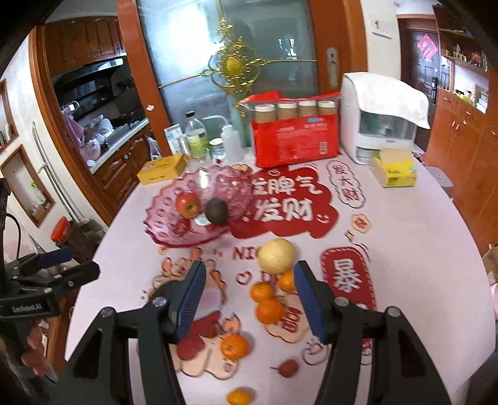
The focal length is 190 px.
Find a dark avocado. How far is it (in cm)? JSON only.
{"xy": [217, 210], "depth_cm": 41.4}
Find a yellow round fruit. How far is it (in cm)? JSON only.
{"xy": [277, 256], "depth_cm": 29.6}
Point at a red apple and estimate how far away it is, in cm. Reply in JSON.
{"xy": [187, 204], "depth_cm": 44.4}
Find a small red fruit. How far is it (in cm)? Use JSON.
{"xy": [288, 368], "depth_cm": 20.1}
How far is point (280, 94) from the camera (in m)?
0.475
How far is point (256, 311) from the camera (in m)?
0.271
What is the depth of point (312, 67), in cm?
49.1
